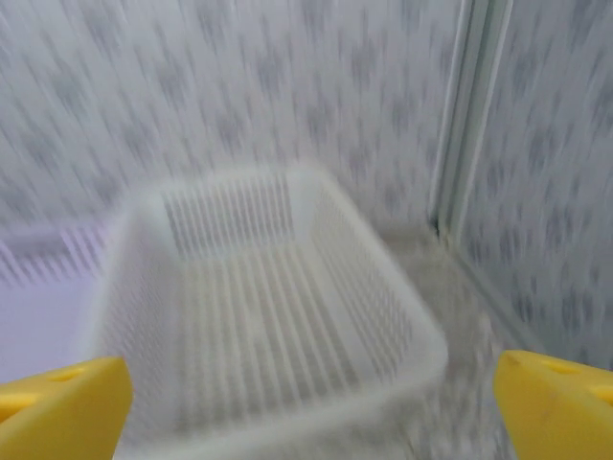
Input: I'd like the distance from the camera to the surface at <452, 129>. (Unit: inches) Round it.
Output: 20
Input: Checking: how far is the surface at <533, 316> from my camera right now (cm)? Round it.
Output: 44
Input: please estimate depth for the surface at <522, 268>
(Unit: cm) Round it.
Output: 45
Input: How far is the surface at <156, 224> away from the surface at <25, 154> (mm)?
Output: 179
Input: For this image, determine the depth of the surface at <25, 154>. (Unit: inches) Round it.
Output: 18
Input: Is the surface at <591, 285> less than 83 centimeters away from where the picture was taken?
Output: yes
